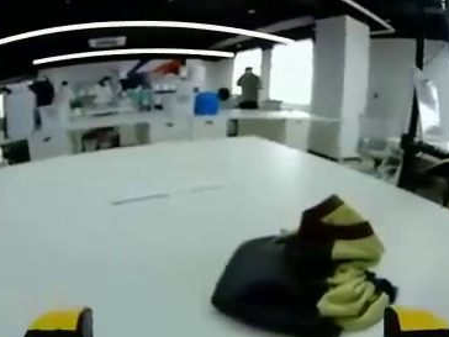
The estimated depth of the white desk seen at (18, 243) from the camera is 33.7 centimetres.
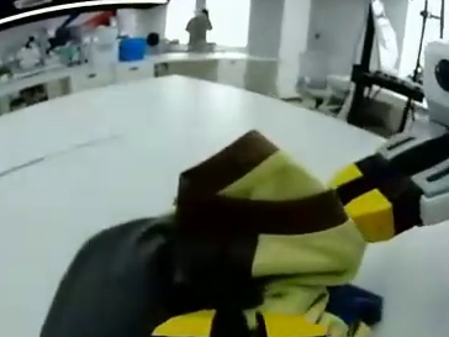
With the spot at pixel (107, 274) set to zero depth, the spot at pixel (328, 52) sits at 415.0 centimetres.
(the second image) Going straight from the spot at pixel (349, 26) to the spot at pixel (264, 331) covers 509.7 centimetres.
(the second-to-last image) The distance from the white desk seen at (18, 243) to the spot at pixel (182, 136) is 224.2 centimetres.
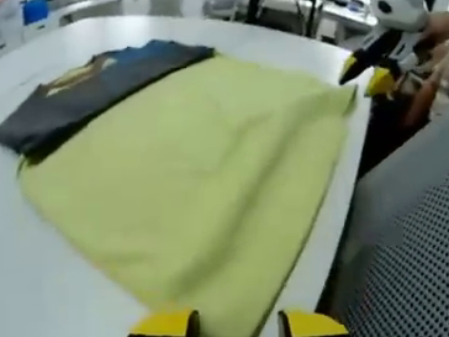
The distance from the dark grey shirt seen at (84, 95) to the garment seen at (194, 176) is 20.5 centimetres.
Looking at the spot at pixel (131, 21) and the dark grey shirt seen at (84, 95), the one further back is the spot at pixel (131, 21).
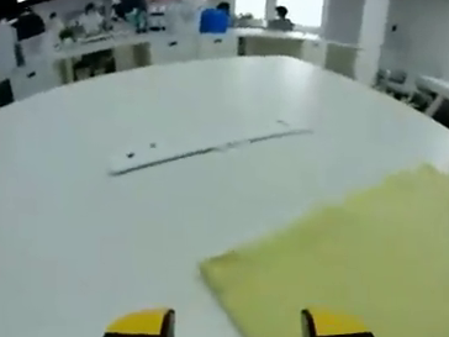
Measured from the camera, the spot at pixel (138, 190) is 26.0 centimetres away.
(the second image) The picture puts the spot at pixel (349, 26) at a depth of 383.4 centimetres.
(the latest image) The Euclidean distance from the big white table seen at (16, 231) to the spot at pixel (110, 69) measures 465.5 centimetres.
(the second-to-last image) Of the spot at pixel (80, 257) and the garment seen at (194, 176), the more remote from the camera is the garment seen at (194, 176).
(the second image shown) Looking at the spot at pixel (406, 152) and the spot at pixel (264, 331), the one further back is the spot at pixel (406, 152).
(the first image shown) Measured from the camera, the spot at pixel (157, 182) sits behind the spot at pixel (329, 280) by 40.5 centimetres.
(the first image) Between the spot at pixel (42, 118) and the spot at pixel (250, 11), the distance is 413.9 centimetres.
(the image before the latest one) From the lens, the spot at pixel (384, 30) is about 29.3 centimetres away.
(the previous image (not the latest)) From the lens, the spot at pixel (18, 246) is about 15.0 centimetres away.
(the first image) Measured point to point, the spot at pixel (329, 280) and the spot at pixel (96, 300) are 26.6 centimetres apart.
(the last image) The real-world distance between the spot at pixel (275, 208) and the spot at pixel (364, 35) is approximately 402.7 centimetres.
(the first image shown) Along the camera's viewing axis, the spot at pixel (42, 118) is 194.2 centimetres out.
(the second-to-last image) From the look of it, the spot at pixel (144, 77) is 32.2 centimetres from the camera.
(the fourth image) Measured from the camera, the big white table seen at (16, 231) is 20.3 centimetres away.
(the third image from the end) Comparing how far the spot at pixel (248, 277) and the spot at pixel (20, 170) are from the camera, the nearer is the spot at pixel (248, 277).
